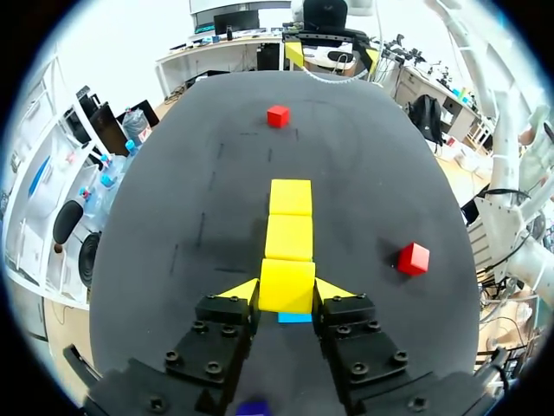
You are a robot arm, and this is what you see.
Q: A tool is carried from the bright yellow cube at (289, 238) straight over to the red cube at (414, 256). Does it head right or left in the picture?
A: Right.
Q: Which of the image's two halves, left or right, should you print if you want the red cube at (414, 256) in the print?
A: Right.
